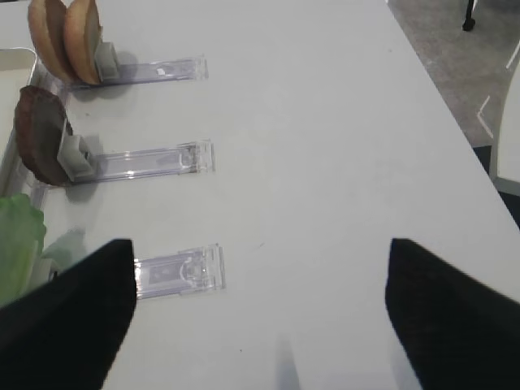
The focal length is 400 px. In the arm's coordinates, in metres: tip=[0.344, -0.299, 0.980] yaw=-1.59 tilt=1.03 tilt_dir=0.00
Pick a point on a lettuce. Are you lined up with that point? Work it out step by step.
Lettuce: pixel (18, 236)
Spot straight below the gripper: below the picture
Gap right in the picture: about -0.179 m
Gap up in the picture: about 0.091 m
Picture right, in the arm's axes = (cos(yaw), sin(yaw)) = (cos(-1.59), sin(-1.59)) = (-0.019, -1.000)
Picture up, in the arm's axes = (-sin(yaw), cos(yaw)) = (1.000, -0.019)
Move = gap right * picture right + gap up * picture up = -0.179 * (-0.019, -1.000) + 0.091 * (1.000, -0.019) = (0.094, 0.177) m
Target = tip + move = (0.344, -0.299) + (0.094, 0.177) = (0.438, -0.122) m
Distance to move = sqrt(0.094^2 + 0.177^2) = 0.200 m
Lined up (within 0.02 m)? 0.200 >= 0.02, so no
